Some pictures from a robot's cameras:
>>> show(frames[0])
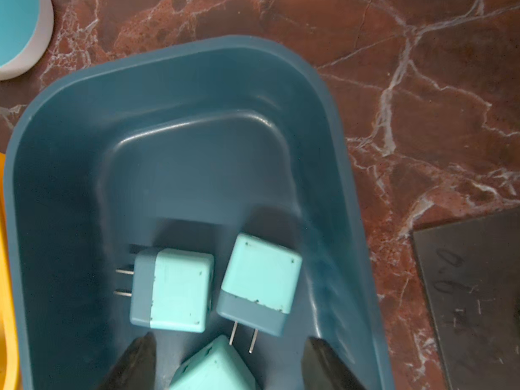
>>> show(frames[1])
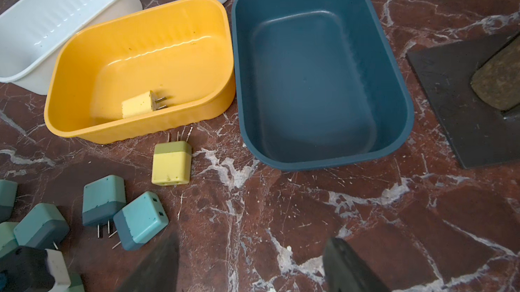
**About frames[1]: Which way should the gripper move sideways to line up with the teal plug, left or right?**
left

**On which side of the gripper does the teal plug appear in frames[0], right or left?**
left

